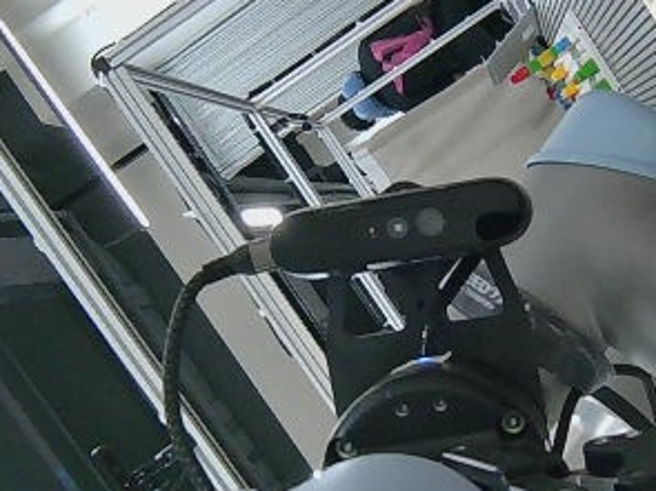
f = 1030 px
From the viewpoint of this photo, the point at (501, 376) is 34.1 cm away.
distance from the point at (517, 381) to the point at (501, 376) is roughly 0.6 cm
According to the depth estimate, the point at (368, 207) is 35.0 cm from the camera.
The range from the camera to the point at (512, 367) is 34.5 cm.
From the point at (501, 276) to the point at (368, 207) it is 5.2 cm.
